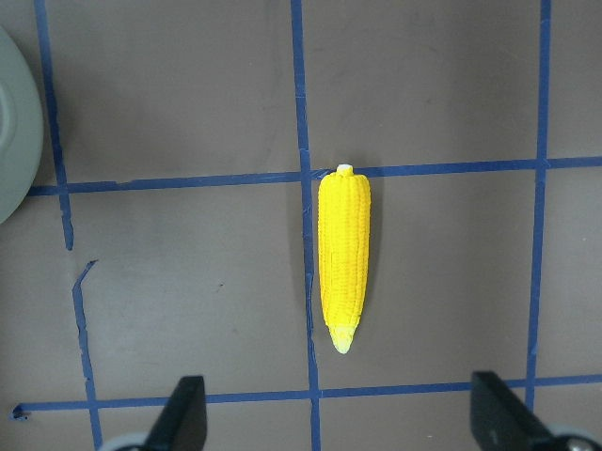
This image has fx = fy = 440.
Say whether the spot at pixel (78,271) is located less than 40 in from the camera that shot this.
yes

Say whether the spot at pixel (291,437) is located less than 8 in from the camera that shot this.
no

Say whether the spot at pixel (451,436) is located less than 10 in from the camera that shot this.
no

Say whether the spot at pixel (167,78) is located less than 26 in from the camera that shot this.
yes

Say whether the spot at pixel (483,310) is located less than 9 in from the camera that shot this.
no

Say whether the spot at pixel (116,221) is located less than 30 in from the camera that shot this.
yes

